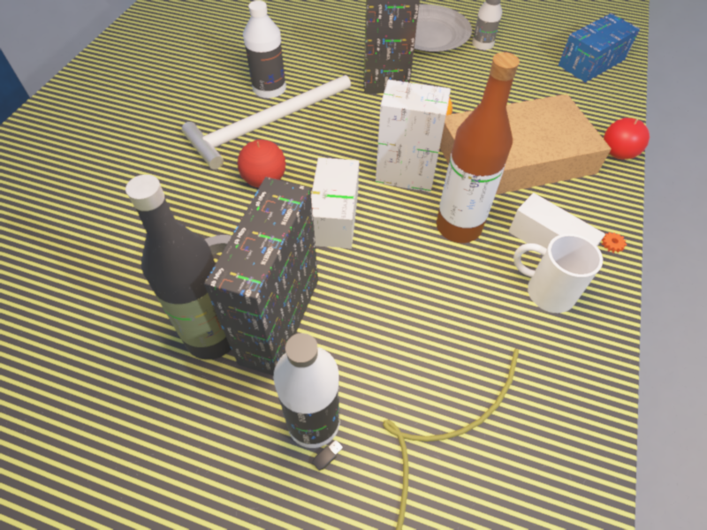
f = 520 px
The point at (404, 459) is how far from the camera (inches)? Use a full sentence.
The z-distance from the camera to the point at (404, 459) is 24.8 inches.
The mug at pixel (555, 281) is how far from the camera (inches)? Use a full sentence.
The z-distance from the camera to the mug at pixel (555, 281) is 27.7 inches.
The box at pixel (410, 134) is how far from the camera (inches)? Use a full sentence.
The z-distance from the camera to the box at pixel (410, 134) is 31.3 inches.
The hammer at pixel (257, 121) is how far from the camera (inches)? Use a full sentence.
The z-distance from the camera to the hammer at pixel (257, 121) is 37.6 inches.
The point at (110, 358) is how far from the camera (inches)? Use a full sentence.
The z-distance from the camera to the point at (110, 358) is 27.8 inches.
